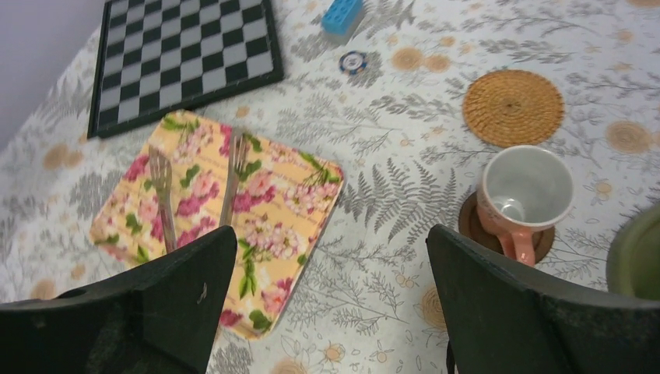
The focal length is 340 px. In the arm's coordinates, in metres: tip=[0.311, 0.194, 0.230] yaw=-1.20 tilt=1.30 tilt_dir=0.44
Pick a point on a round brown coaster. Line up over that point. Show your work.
Round brown coaster: pixel (514, 101)
Spot straight below the gripper: (384, 294)
Offset right in the picture ≈ 0.164 m
Offset up in the picture ≈ 0.210 m
Picture right, in the arm's axes = (cos(yaw), sin(yaw)) = (cos(-1.20), sin(-1.20)) = (0.362, -0.932)
Picture up, in the arm's axes = (-sin(yaw), cos(yaw)) = (0.932, 0.362)
Move = offset right · picture right + offset up · picture up = 0.164 · (0.362, -0.932) + 0.210 · (0.932, 0.362) = (0.255, -0.077) m
New position = tip + move = (0.311, 0.194) + (0.255, -0.077) = (0.566, 0.117) m
Length of the move = √(0.255² + (-0.077)²) = 0.266 m
Already lined up (within 0.02 m)? 0.266 ≥ 0.02, so no
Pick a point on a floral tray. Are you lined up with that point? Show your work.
Floral tray: pixel (289, 187)
Spot straight below the gripper: (384, 294)
Offset right in the picture ≈ -0.107 m
Offset up in the picture ≈ 0.127 m
Picture right, in the arm's axes = (cos(yaw), sin(yaw)) = (cos(-1.20), sin(-1.20)) = (0.362, -0.932)
Picture up, in the arm's axes = (-sin(yaw), cos(yaw)) = (0.932, 0.362)
Move = offset right · picture right + offset up · picture up = -0.107 · (0.362, -0.932) + 0.127 · (0.932, 0.362) = (0.080, 0.146) m
New position = tip + move = (0.311, 0.194) + (0.080, 0.146) = (0.391, 0.340) m
Length of the move = √(0.080² + 0.146²) = 0.166 m
Lined up (within 0.02 m)? 0.166 ≥ 0.02, so no
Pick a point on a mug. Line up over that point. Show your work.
Mug: pixel (525, 185)
Spot straight below the gripper: (384, 294)
Offset right in the picture ≈ 0.142 m
Offset up in the picture ≈ 0.089 m
Picture right, in the arm's axes = (cos(yaw), sin(yaw)) = (cos(-1.20), sin(-1.20)) = (0.362, -0.932)
Picture up, in the arm's axes = (-sin(yaw), cos(yaw)) = (0.932, 0.362)
Move = offset right · picture right + offset up · picture up = 0.142 · (0.362, -0.932) + 0.089 · (0.932, 0.362) = (0.134, -0.100) m
New position = tip + move = (0.311, 0.194) + (0.134, -0.100) = (0.445, 0.094) m
Length of the move = √(0.134² + (-0.100)²) = 0.167 m
Already lined up (within 0.02 m)? 0.167 ≥ 0.02, so no
